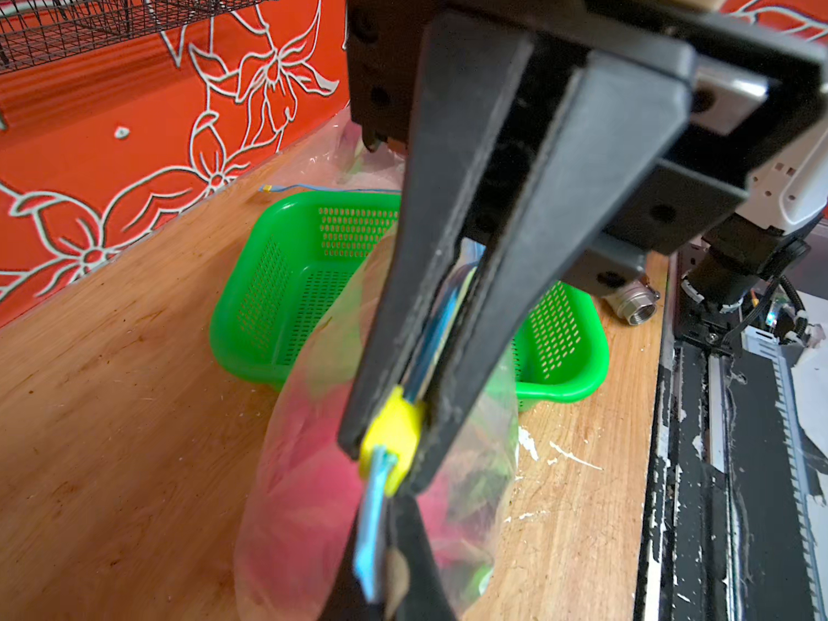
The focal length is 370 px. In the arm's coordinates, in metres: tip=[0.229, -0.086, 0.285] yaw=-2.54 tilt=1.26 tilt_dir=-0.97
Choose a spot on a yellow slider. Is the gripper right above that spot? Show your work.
Yellow slider: at (392, 435)
Going straight down, the gripper lands at: (384, 489)
Offset right in the image ~ 0.002 m
Offset up in the image ~ -0.005 m (measured in the arm's xy plane; from this camera angle, the point appears above the landing spot)
Image right, in the arm's axes = (cos(yaw), sin(yaw)) = (cos(-2.54), sin(-2.54)) = (-0.824, -0.566)
Image up, in the arm's axes = (-sin(yaw), cos(yaw)) = (0.566, -0.824)
Move = offset right * image right + offset up * image up = 0.002 * (-0.824, -0.566) + (-0.005) * (0.566, -0.824) = (-0.004, 0.003) m
Target = tip + move = (0.229, -0.086) + (-0.004, 0.003) = (0.225, -0.083) m
Distance to move = sqrt((-0.004)**2 + 0.003**2) = 0.005 m
Lined up (within 0.02 m)? 0.005 < 0.02, so yes
